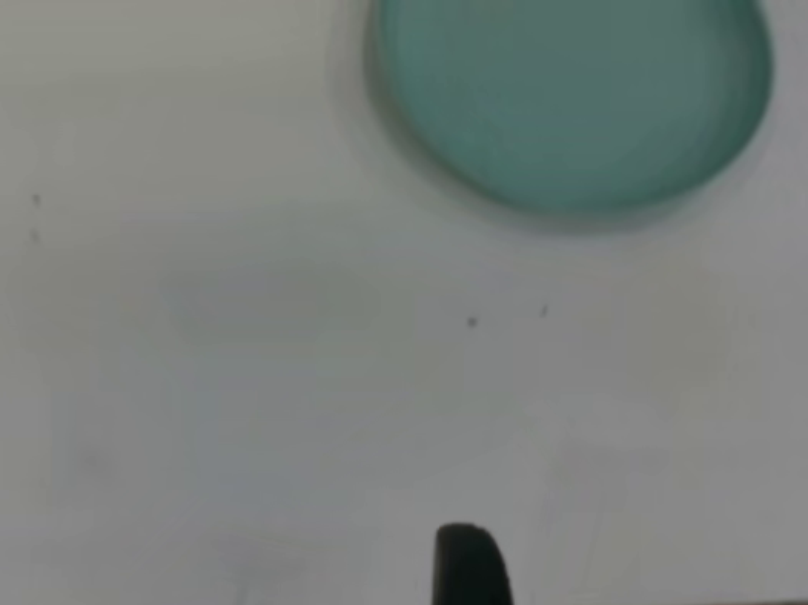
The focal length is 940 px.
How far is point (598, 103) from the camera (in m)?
0.469
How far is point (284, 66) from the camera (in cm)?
46.4
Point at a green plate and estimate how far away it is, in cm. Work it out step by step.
Position in the image: (575, 92)
Edges: (394, 109), (765, 109)
Size in pixels = 765 - 394 = 371 px
Real size ≈ 18.1 cm
Distance = focal length * real size / size in pixels = 940 * 18.1 / 371 = 45.9 cm
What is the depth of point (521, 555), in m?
0.409
